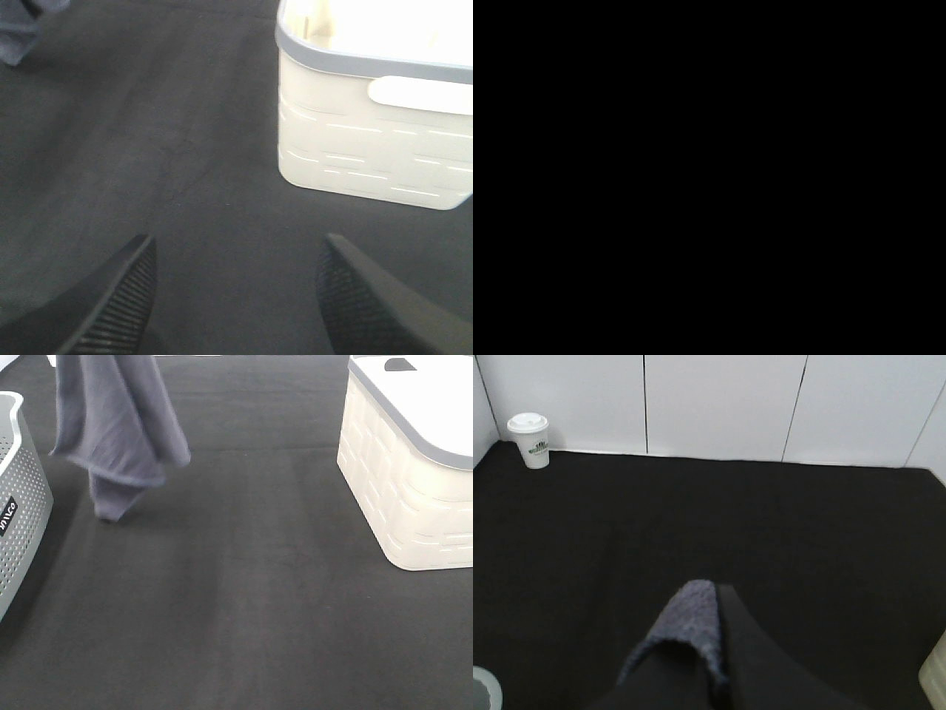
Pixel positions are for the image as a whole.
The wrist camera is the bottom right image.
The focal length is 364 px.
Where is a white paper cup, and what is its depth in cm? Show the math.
Pixel: (531, 439)
Endpoints: (527, 413), (528, 467)
Apparent span = sqrt((528 - 527)^2 + (467 - 413)^2) = 54 px
Physical span: about 13.8 cm
Distance from the camera = focal length * physical span / apparent span = 364 * 13.8 / 54 = 93.0 cm
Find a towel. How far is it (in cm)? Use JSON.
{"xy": [691, 622], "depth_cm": 9.2}
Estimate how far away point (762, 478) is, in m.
1.01
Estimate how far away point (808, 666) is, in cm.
57.9
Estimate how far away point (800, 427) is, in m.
1.05
